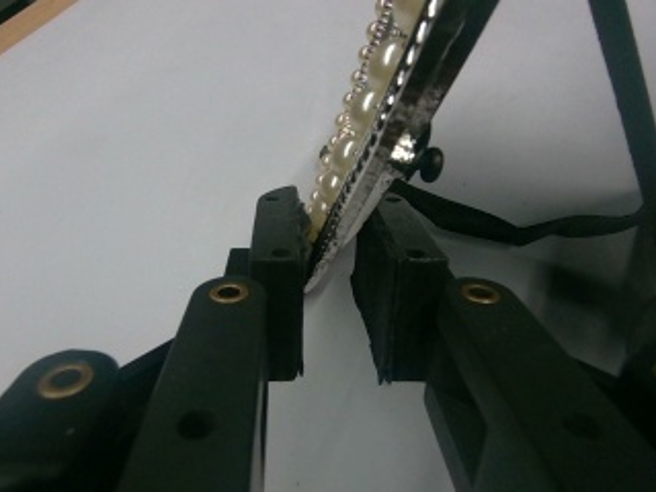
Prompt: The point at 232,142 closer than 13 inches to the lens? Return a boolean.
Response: true

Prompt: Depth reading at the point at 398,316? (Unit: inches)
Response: 3 inches

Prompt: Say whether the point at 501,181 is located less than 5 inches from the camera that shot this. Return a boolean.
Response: false

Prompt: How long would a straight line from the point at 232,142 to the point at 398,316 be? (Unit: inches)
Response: 6 inches

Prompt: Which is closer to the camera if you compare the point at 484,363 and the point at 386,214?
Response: the point at 484,363

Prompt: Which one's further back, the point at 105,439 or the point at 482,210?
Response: the point at 482,210

